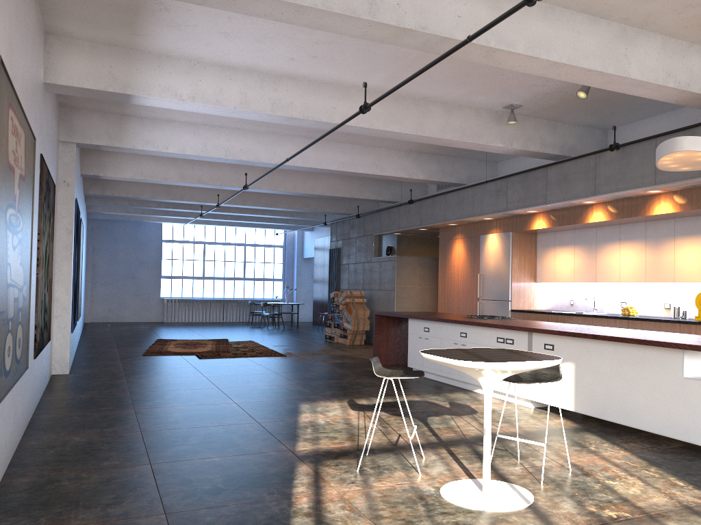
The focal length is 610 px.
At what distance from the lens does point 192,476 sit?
14.3 ft

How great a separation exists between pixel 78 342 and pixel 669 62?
42.3 feet

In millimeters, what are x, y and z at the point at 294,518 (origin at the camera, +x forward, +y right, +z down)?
(3598, -483, 1443)

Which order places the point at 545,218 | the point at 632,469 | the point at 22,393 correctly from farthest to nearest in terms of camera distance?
the point at 545,218 → the point at 22,393 → the point at 632,469

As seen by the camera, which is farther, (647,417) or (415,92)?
(415,92)

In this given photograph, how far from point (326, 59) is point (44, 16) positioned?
2.85 metres

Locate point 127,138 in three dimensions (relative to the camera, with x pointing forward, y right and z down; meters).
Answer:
(9.36, -3.84, -2.12)

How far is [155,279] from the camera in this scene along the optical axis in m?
21.9

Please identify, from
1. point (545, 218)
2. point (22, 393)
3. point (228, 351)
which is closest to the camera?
point (22, 393)

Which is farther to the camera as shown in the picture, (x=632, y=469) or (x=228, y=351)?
(x=228, y=351)

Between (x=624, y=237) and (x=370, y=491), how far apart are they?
265 inches

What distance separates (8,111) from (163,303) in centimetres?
1874

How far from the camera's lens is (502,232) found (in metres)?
11.2

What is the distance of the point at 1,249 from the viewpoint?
386cm

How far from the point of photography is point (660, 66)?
238 inches

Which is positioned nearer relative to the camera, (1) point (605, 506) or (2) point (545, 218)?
(1) point (605, 506)

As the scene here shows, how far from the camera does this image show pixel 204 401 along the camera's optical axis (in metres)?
7.14

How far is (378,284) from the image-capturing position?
48.7ft

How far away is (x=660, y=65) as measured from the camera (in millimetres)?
6047

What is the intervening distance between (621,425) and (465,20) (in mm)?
4303

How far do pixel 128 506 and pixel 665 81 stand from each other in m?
6.03

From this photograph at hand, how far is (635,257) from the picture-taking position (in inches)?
356

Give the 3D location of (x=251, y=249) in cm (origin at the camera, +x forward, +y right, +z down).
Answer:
(2346, -483, -103)
